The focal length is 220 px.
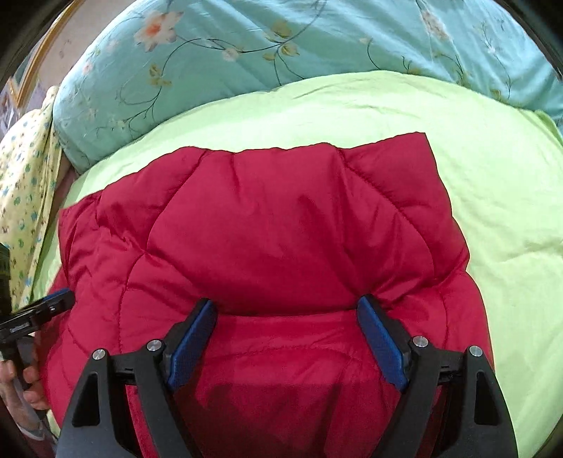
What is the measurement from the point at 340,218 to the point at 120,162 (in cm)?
54.2

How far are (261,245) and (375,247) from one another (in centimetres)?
5.8

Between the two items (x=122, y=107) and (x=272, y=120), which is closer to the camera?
(x=272, y=120)

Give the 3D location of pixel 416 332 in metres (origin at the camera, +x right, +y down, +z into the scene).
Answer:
(0.069, 0.048, 0.091)

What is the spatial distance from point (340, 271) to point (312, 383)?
0.200 feet

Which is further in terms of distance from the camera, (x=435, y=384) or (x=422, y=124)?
(x=422, y=124)

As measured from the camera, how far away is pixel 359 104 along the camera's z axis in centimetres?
26.0

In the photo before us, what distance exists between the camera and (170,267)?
0.383 feet

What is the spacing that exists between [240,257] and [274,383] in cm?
6.8

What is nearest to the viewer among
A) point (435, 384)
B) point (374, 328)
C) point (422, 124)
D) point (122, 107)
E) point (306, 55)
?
point (435, 384)

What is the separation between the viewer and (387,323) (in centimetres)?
8.6

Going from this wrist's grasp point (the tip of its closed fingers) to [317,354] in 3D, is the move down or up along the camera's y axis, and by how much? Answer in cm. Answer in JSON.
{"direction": "down", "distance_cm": 2.2}

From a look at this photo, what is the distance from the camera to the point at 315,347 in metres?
0.105

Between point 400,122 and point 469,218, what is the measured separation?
161 millimetres

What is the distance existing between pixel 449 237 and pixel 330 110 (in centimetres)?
25.5

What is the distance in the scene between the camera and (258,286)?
11.2 cm

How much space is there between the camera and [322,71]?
0.991ft

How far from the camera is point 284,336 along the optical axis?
0.111 meters

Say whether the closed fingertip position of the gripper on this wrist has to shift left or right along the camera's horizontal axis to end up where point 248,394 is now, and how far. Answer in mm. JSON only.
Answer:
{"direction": "left", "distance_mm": 20}

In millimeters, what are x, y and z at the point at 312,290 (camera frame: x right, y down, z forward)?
(15, 26, 113)

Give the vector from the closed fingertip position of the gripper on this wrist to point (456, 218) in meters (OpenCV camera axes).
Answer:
(0.155, -0.057, 0.021)

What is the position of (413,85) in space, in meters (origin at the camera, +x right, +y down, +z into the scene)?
(0.223, -0.272, 0.253)

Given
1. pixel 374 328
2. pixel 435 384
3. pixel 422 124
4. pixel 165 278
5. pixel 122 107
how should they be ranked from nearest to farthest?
1. pixel 435 384
2. pixel 374 328
3. pixel 165 278
4. pixel 422 124
5. pixel 122 107

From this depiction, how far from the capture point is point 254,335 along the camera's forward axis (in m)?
0.112

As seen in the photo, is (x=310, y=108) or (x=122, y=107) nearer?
(x=310, y=108)

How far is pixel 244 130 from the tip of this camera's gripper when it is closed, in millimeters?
273

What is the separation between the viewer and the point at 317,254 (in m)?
0.111
